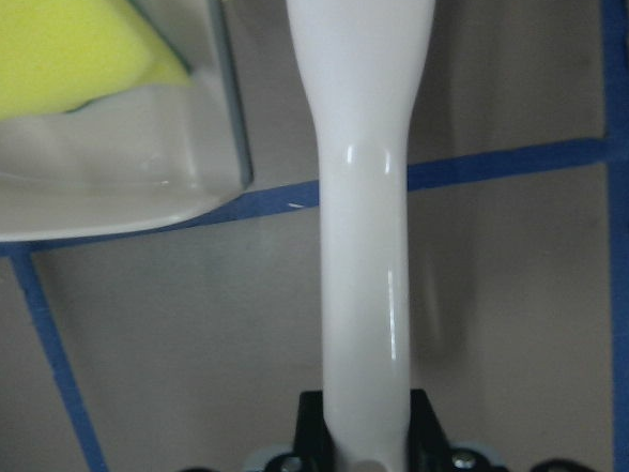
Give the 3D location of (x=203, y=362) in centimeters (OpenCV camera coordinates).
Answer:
(-5.0, 5.7, 22.3)

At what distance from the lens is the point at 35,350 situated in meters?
0.23

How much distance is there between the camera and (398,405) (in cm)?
13.0

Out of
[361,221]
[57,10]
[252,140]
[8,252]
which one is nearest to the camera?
[361,221]

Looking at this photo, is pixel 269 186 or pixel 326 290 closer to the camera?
pixel 326 290

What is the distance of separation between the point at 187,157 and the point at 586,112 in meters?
0.14

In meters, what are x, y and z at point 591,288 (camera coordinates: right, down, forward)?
(0.107, 0.020, 0.190)

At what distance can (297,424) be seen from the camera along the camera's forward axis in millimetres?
135

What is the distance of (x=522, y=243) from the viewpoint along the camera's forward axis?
7.41 inches

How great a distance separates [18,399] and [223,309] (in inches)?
4.72

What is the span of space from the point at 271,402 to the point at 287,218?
0.286 feet

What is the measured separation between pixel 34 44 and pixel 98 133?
0.125 ft

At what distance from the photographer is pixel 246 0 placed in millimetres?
176

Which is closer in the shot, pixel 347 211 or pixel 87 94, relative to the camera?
pixel 347 211

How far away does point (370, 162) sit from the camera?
0.13 meters

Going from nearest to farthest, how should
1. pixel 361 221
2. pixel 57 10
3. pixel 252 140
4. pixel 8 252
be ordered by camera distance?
pixel 361 221 → pixel 57 10 → pixel 252 140 → pixel 8 252

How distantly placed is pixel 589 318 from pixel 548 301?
0.02 meters

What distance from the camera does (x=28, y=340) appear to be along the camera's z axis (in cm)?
23.2

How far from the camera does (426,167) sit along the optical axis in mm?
185

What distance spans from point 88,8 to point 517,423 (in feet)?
0.74

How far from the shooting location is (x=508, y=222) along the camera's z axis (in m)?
0.19

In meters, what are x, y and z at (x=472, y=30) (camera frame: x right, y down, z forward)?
(0.054, -0.070, 0.170)
